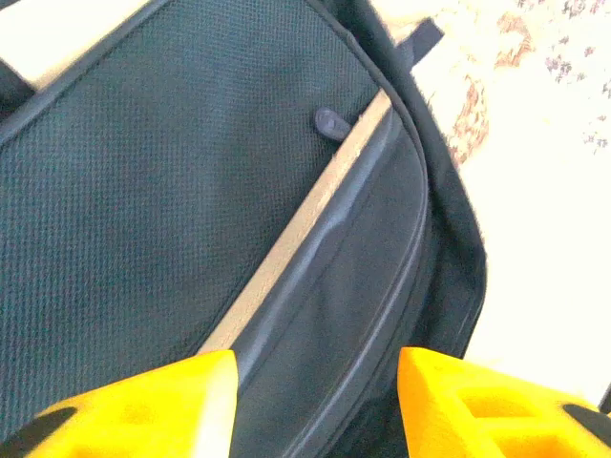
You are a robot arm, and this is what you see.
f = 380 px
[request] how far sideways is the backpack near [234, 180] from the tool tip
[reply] 0.036 m left, roughly.
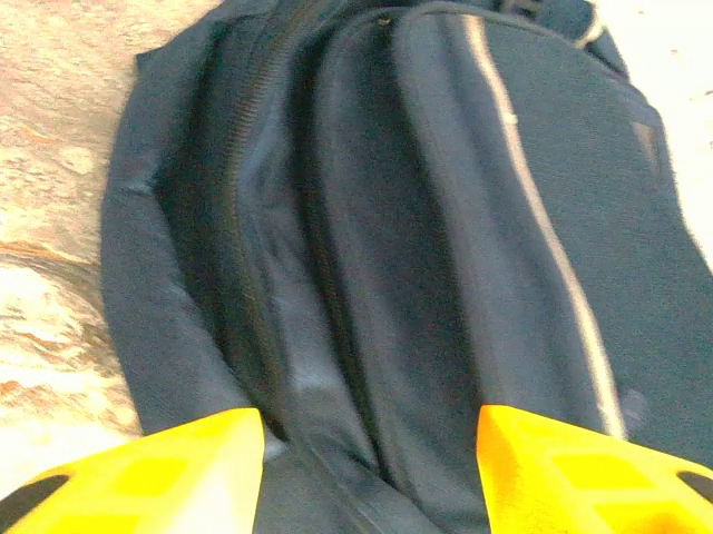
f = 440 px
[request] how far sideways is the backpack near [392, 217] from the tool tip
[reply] 0.011 m right, roughly.
